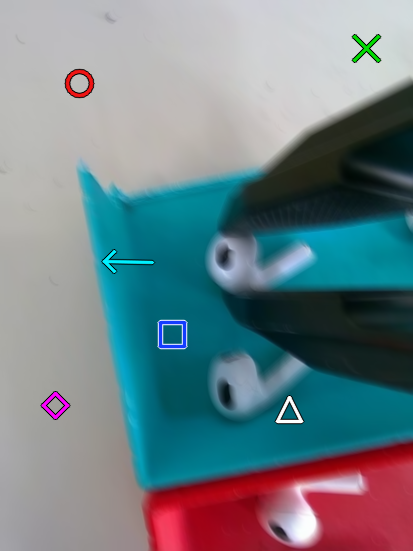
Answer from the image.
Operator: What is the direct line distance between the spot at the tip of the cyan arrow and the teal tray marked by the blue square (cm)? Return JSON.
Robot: {"value_cm": 3.8}
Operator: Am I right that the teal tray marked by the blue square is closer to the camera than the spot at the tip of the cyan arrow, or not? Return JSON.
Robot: {"value": false}
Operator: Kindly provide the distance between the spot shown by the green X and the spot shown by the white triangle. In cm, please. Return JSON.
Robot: {"value_cm": 12.7}
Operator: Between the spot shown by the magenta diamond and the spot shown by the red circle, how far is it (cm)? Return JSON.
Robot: {"value_cm": 10.9}
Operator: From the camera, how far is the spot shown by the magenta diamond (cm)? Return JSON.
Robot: {"value_cm": 11.1}
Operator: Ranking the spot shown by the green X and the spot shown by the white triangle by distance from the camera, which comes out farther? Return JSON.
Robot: {"value": "spot shown by the green X"}
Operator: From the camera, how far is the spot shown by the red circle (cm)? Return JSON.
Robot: {"value_cm": 11.5}
